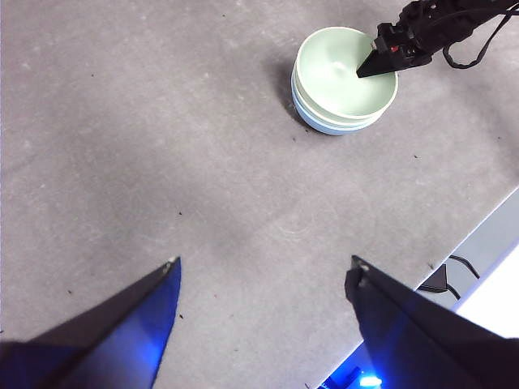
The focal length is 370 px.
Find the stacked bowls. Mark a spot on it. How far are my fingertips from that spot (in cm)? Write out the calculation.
Where the fingertips would meet: at (265, 269), depth: about 13.3 cm
Stacked bowls: at (343, 82), depth: about 53.7 cm
Forward = object depth - fingertip depth = 53.7 - 13.3 = 40.4 cm
Right of the fingertips: about 11.3 cm
Down from the fingertips: about -19.1 cm
Distance = sqrt(forward^2 + right^2 + down^2) = sqrt(40.4^2 + 11.3^2 + (-19.1)^2) = 46.1 cm
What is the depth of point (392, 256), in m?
0.48
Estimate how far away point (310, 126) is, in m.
0.52
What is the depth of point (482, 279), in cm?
51.3
